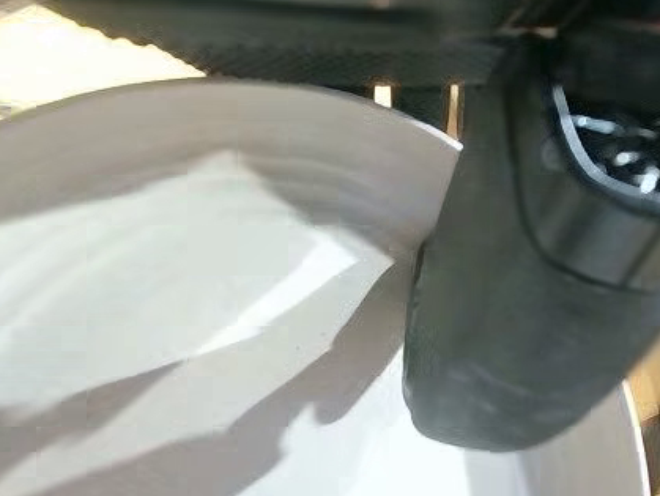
Give me the range from the camera to pixel [63, 153]. -> ~0.094m
is pixel [459, 192] more distant from the lens than pixel [87, 421]
Reply YES or NO. -> NO
In this picture, how far from the camera is pixel [211, 235]? -> ~0.107m
Let me know the depth of pixel [322, 271]. -> ~0.114m
So how far away from us is pixel [531, 457] in this picture? -> ~0.119m
Depth reading at pixel [109, 191]? -> ~0.100m
How much is the distance from pixel [109, 191] to pixel [322, 271]? -> ~0.045m
